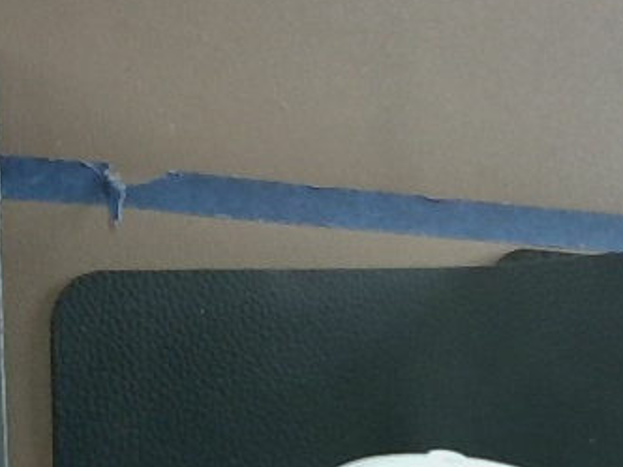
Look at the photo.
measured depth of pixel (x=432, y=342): 207 millimeters
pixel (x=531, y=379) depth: 203 millimeters
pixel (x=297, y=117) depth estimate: 213 millimeters
